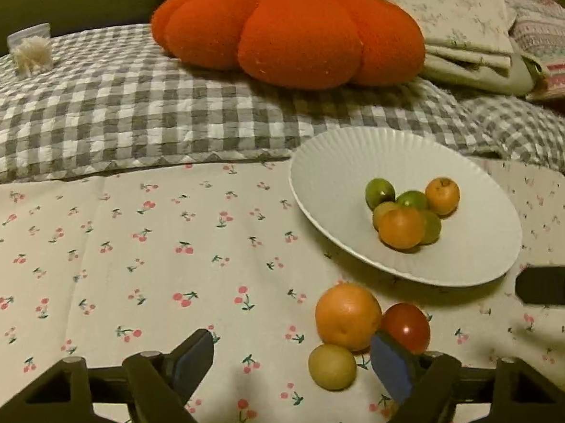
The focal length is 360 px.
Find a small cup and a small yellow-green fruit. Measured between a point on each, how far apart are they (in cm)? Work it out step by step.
Small cup: at (31, 49), depth ≈ 35.7 cm
Small yellow-green fruit: at (332, 367), depth ≈ 19.3 cm
Difference in the image plane ≈ 54.9 cm
Depth difference = 35.7 - 19.3 = 16.4 cm
Total distance = √(difference in the image plane² + depth difference²) = √(54.9² + 16.4²) = 57.3 cm
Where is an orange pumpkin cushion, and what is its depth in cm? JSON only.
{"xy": [293, 32], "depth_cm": 30.0}
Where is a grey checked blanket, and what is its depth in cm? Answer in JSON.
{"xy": [106, 108], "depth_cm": 31.2}
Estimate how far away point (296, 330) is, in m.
0.227
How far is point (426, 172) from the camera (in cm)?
34.5
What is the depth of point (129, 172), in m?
0.326
